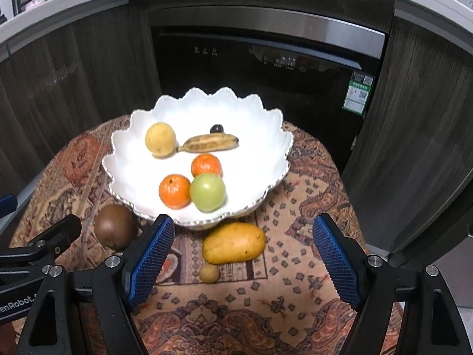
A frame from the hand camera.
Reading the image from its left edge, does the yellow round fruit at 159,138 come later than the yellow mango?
no
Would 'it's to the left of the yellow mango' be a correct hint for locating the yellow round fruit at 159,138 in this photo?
yes
